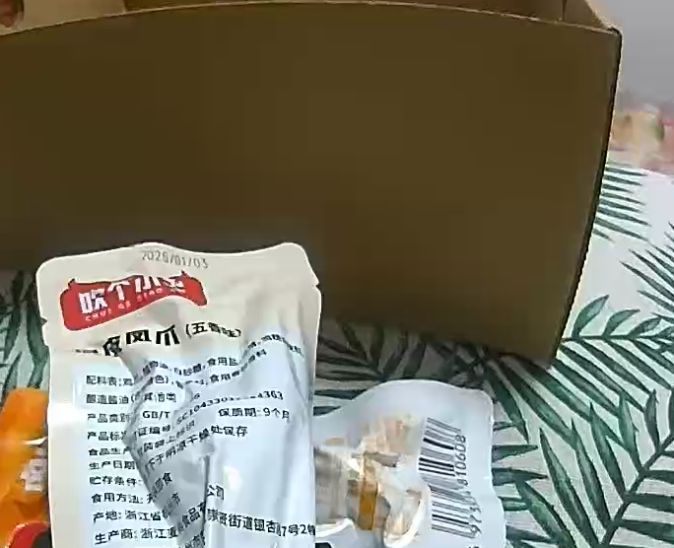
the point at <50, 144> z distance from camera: 21.6 centimetres
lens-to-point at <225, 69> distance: 18.2 centimetres
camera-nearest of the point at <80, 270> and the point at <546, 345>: The point at <80, 270>
